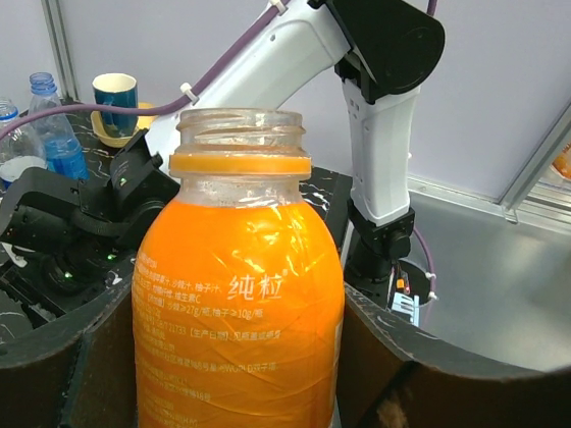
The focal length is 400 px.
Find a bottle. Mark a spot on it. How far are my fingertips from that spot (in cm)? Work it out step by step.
Where the fingertips would meet: pixel (241, 283), depth ≈ 14.9 cm
Bottle: pixel (239, 286), depth ≈ 9.4 cm
Ahead = object depth − fingertip depth = 9.4 − 14.9 = -5.5 cm
Right of the fingertips ≈ 0.0 cm
Down from the fingertips ≈ -0.6 cm
Straight-line distance = √(ahead² + right² + down²) = √((-5.5)² + 0.0² + (-0.6)²) = 5.5 cm
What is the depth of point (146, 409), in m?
0.109
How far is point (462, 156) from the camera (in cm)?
78.0
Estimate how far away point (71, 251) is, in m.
0.375
